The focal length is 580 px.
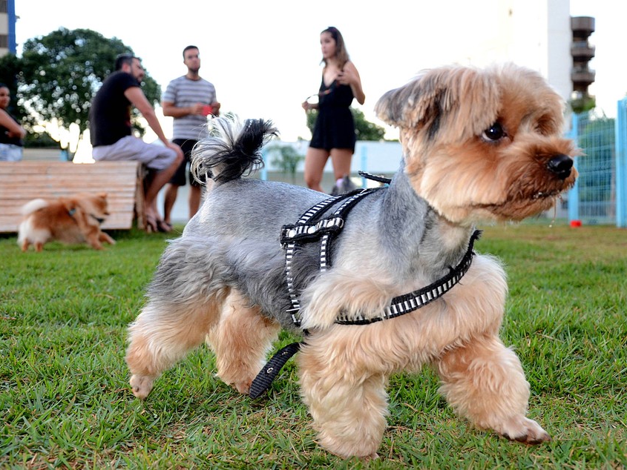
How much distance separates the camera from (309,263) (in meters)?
2.83

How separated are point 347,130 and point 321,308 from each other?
582 cm

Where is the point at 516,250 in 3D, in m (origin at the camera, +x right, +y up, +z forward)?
(3.07, -0.24, 8.90)

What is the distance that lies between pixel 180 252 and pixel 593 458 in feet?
7.70

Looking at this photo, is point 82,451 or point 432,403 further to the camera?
point 432,403

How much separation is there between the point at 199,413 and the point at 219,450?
0.55m

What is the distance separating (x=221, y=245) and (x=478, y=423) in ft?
5.39

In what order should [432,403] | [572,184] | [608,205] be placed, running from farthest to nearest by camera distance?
[608,205], [432,403], [572,184]

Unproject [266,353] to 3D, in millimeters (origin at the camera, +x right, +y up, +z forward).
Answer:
(-320, -809, 3964)

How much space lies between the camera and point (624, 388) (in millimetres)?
3261

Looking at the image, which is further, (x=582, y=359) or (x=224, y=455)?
(x=582, y=359)

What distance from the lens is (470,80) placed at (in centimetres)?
231

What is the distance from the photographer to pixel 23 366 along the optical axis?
3.61m

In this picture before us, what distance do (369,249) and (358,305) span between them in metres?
0.27

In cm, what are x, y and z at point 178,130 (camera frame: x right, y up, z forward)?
(-256, 198, 1095)

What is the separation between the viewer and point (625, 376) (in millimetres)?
3359

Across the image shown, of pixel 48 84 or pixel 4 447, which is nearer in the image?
pixel 4 447

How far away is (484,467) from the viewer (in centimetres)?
242

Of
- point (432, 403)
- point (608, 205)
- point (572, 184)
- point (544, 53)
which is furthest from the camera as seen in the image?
point (544, 53)

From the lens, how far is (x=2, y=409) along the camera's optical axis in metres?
3.03

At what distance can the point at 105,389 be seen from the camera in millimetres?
3437

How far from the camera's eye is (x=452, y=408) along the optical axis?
121 inches

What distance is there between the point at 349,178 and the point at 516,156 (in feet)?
19.5
